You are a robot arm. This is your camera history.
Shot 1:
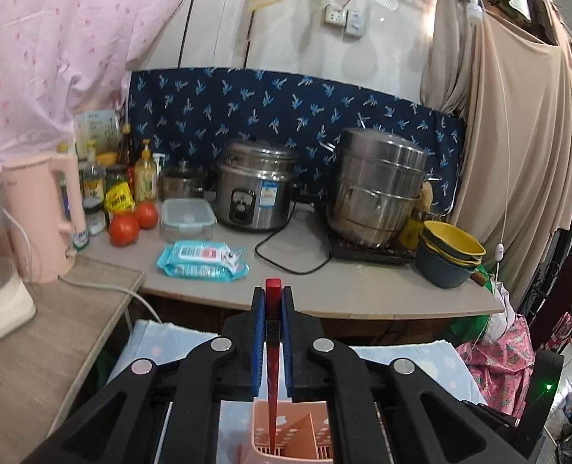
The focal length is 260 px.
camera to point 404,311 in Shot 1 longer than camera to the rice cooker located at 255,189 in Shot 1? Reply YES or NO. NO
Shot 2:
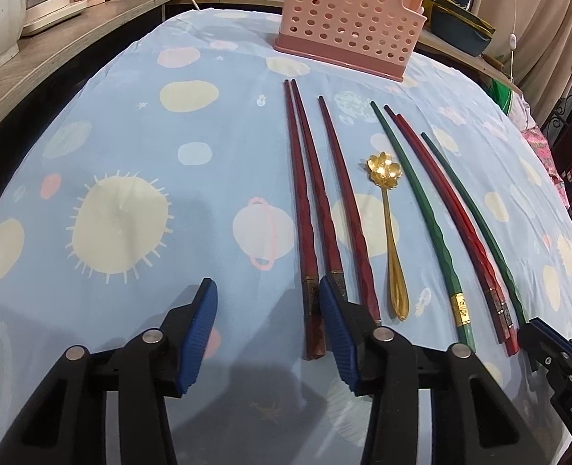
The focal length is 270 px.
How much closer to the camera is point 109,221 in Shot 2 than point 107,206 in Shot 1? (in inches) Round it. 22
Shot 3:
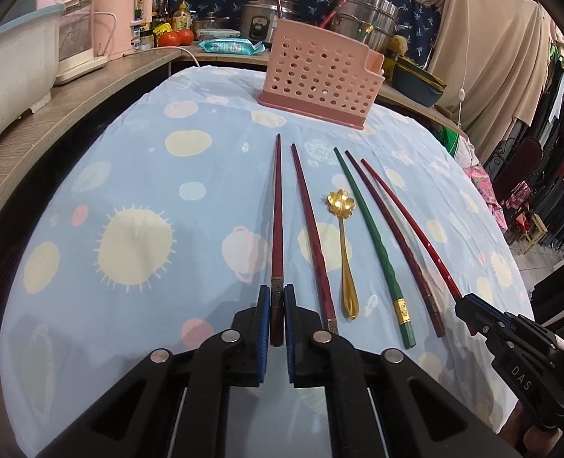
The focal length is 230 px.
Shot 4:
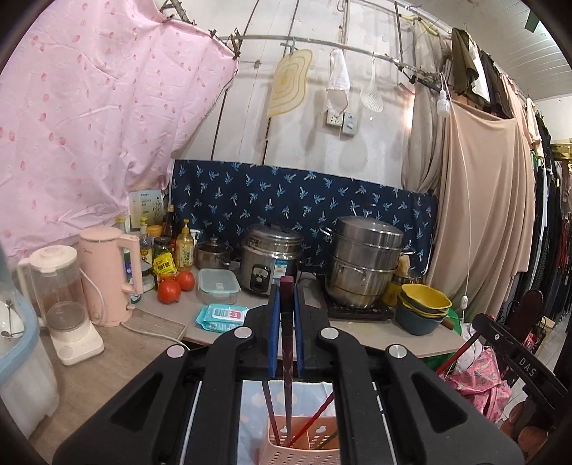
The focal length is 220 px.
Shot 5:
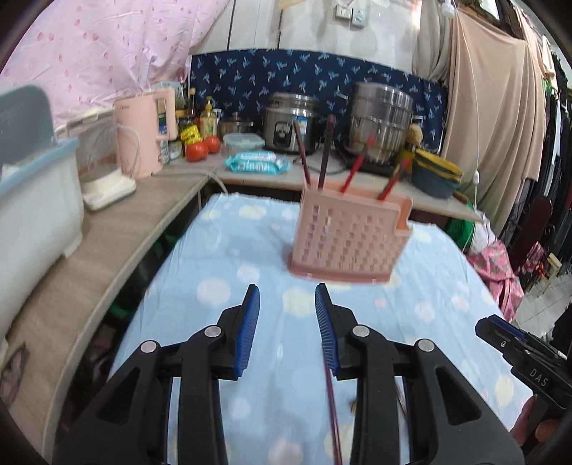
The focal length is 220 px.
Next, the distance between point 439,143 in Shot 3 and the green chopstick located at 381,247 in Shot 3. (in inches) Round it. 20
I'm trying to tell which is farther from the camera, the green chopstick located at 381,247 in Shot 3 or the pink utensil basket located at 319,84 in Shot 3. pink utensil basket
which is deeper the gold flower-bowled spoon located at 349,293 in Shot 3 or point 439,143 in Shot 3 point 439,143 in Shot 3
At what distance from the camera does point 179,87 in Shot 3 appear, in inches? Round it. 13
